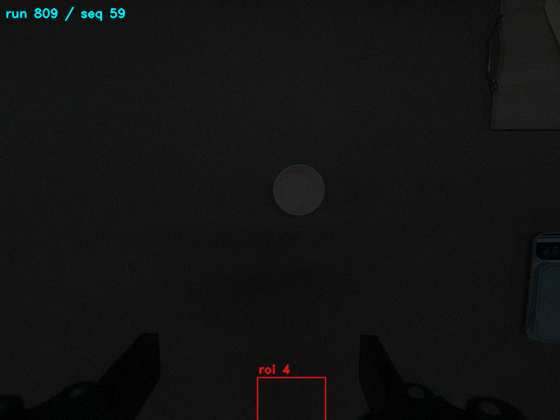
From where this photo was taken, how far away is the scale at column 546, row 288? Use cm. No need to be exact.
I'd say 58 cm.
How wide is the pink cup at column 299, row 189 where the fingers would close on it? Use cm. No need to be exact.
That'd be about 9 cm.
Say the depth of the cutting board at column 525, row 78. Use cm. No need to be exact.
55 cm, roughly.
